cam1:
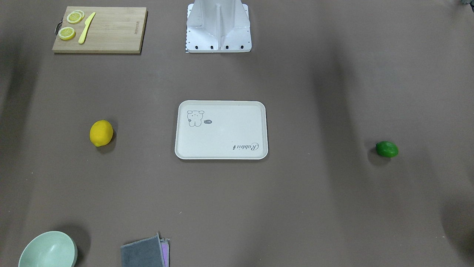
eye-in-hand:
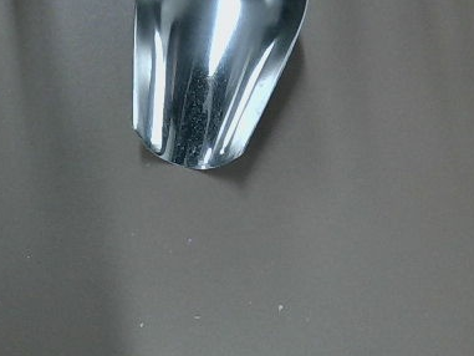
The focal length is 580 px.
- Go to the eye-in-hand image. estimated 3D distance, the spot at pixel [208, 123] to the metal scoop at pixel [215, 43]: 46 millimeters
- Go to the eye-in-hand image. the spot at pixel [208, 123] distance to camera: 342 millimeters
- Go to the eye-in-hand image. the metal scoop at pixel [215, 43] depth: 339 millimeters
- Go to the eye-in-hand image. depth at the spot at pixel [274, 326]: 351 millimeters
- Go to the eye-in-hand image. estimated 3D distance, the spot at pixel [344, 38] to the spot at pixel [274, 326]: 183 millimeters
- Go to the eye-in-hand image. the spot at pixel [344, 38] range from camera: 371 millimeters
